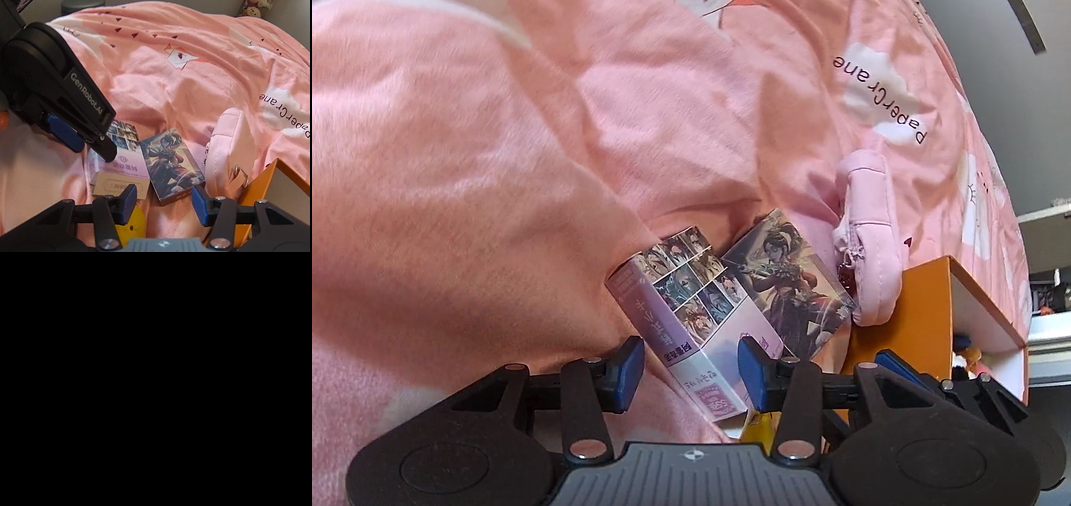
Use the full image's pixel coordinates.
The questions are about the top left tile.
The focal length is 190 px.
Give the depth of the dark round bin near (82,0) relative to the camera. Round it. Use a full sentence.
The camera depth at the dark round bin near (82,0) is 32 inches.
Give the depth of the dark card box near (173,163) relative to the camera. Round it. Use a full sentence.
The camera depth at the dark card box near (173,163) is 9 inches.
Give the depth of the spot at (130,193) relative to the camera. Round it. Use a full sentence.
The camera depth at the spot at (130,193) is 5 inches.
